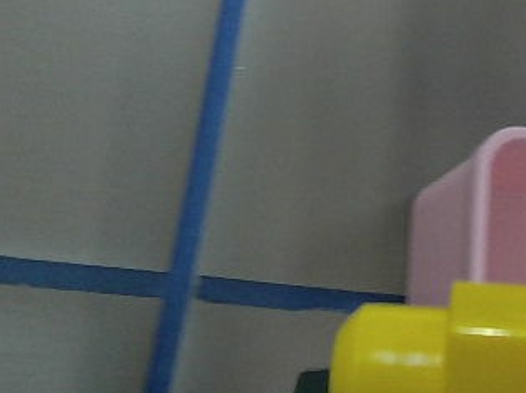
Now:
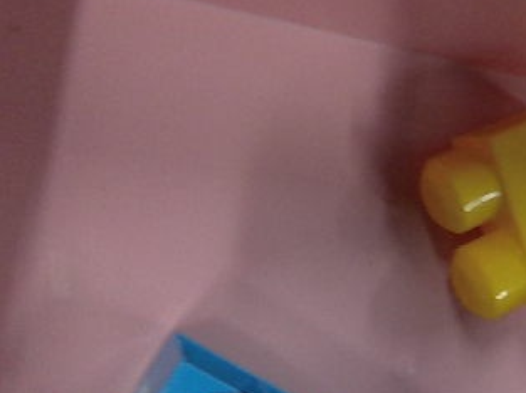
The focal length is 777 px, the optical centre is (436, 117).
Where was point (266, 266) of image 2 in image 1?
hidden
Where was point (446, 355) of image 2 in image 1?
out of view
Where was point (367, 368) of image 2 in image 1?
out of view
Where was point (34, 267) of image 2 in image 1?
hidden
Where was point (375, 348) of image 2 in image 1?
out of view
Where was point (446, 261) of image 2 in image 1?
out of view
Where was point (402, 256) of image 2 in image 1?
out of view
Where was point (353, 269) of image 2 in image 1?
out of view
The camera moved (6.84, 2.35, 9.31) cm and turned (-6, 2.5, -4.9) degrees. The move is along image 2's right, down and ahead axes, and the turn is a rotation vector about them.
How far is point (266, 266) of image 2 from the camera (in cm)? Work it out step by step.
Same point in image 1: hidden, so can't triangulate
Estimated depth ≈ 26.3 cm
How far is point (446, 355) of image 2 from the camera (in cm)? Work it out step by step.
Same point in image 1: out of view, so can't triangulate
Estimated depth ≈ 28.8 cm
